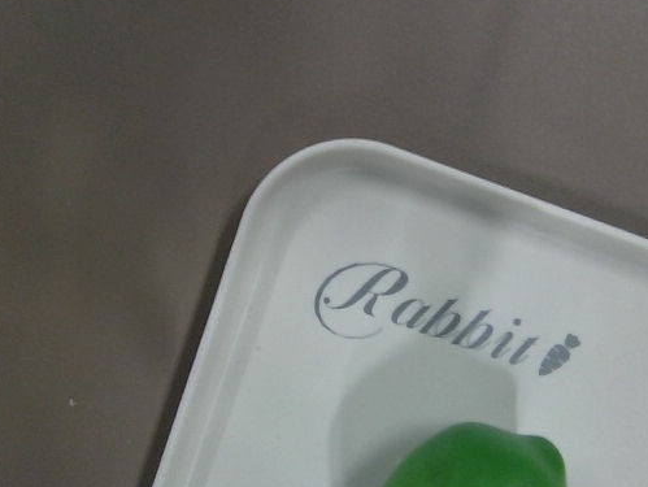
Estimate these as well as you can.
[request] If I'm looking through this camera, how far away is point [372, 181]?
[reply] Seen from the camera, point [372, 181] lies at a depth of 19.3 centimetres.
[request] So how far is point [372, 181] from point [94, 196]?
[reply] The distance of point [372, 181] from point [94, 196] is about 8.9 centimetres.
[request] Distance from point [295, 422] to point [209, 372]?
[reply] A string stretched from point [209, 372] to point [295, 422] would measure 3.5 centimetres.
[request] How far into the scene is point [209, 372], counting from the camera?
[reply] In this image, the depth of point [209, 372] is roughly 19.6 centimetres.
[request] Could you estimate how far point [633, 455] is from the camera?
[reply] Seen from the camera, point [633, 455] lies at a depth of 20.6 centimetres.
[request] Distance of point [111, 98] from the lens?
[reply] Point [111, 98] appears at a camera distance of 19.2 centimetres.
